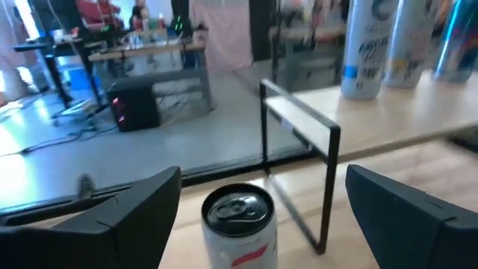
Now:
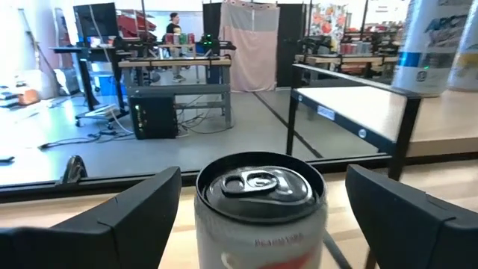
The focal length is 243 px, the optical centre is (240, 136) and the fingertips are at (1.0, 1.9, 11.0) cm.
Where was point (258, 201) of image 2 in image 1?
[237, 221]
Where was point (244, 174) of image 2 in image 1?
[228, 203]
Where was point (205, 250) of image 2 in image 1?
[211, 250]
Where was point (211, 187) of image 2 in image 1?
[210, 213]
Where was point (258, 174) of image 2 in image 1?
[236, 201]
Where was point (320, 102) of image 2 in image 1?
[283, 117]
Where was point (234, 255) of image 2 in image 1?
[227, 252]
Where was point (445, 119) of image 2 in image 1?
[375, 126]
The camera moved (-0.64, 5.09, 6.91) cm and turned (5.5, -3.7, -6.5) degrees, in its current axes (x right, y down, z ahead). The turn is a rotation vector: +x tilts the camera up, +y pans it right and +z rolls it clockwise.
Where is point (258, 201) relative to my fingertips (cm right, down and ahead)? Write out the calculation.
Same point in image 1: (237, 221)
Lens distortion: small
Corrected for the turn = (237, 221) rotated by (-5.5, 3.7, 6.5) degrees = (242, 248)
Parallax in y = 248 - 201 = 47 px
Pixels from centre = 248 - 136 = 112 px
Depth = (focal length * move down - pixels from centre * move ahead) / parallax = (243 * 5.09 - 112 * 6.91) / 47 = (1236.87 - 773.92) / 47 = 462.95 / 47 = 9.8 cm
Right of the camera = (x - centre x) * depth / focal length = (258 - 240) * 9.8 / 243 = 0.7 cm
Down from the camera = (y - centre y) * depth / focal length = (201 - 136) * 9.8 / 243 = 2.6 cm
Offset = (right, down, depth) - fingertips = (0.7, 2.6, 9.8) - (1.0, 1.9, 11.0) = (-0.3, 0.7, -1.2) cm
Is that point where the fingertips would close? yes
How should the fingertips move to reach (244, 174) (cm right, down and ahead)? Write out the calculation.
Same point in image 1: (228, 203)
Lens distortion: small
Corrected for the turn = (228, 203) rotated by (-5.5, 3.7, 6.5) degrees = (234, 228)
Parallax in y = 228 - 174 = 54 px
Pixels from centre = 228 - 136 = 92 px
Depth = (focal length * move down - pixels from centre * move ahead) / parallax = (243 * 5.09 - 92 * 6.91) / 54 = (1236.87 - 635.72) / 54 = 601.15 / 54 = 11.1 cm
Right of the camera = (x - centre x) * depth / focal length = (244 - 240) * 11.1 / 243 = 0.2 cm
Down from the camera = (y - centre y) * depth / focal length = (174 - 136) * 11.1 / 243 = 1.7 cm
Offset = (right, down, depth) - fingertips = (0.2, 1.7, 11.1) - (1.0, 1.9, 11.0) = (-0.8, -0.2, 0.1) cm
Is that point where the fingertips would close? yes
